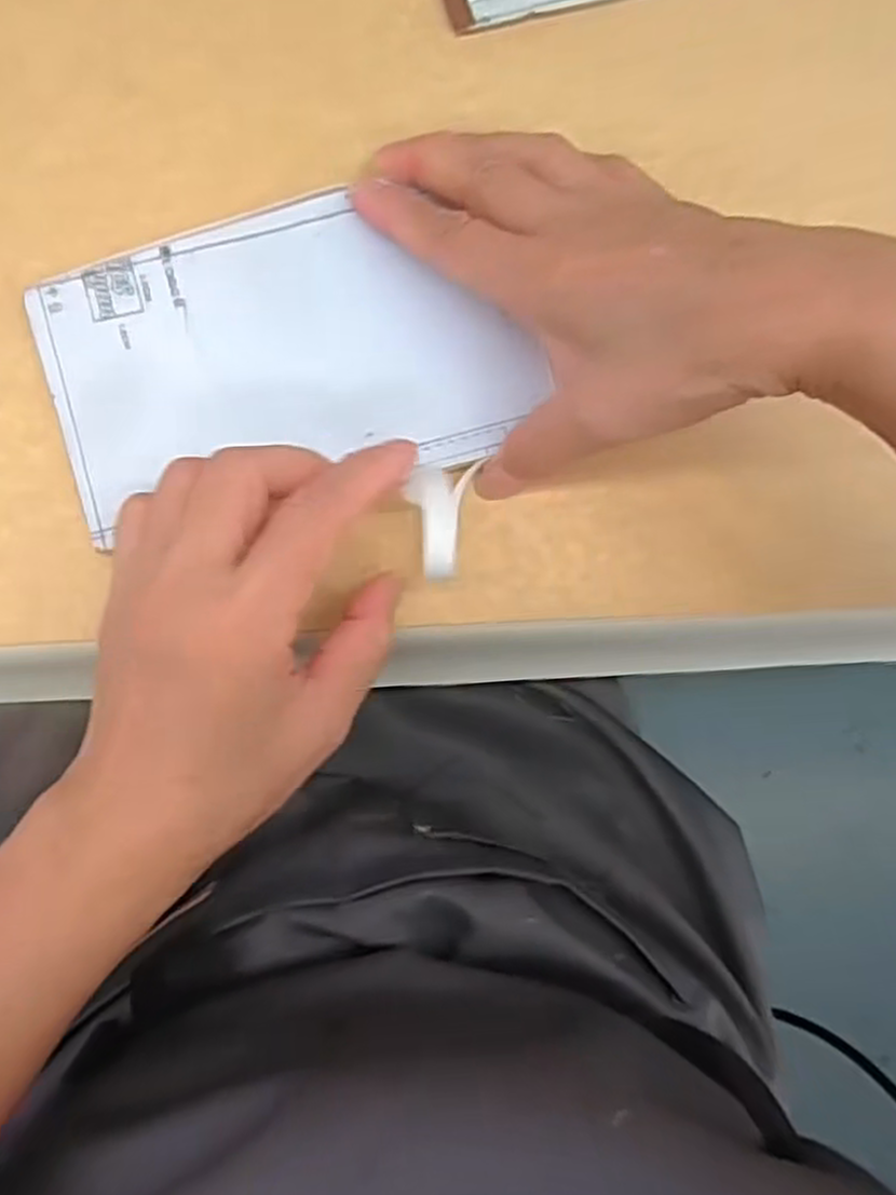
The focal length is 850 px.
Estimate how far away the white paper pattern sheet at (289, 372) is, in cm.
31.7
